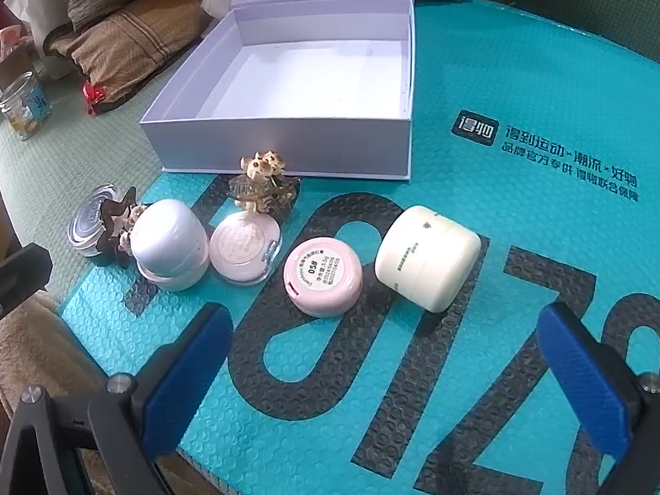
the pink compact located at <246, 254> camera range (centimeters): 23.1
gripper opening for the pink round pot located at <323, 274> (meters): 0.048
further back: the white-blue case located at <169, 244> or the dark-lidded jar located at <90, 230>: dark-lidded jar
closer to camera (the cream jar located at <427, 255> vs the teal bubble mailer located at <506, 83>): cream jar
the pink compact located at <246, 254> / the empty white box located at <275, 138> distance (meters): 0.085
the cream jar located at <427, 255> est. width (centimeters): 5.1
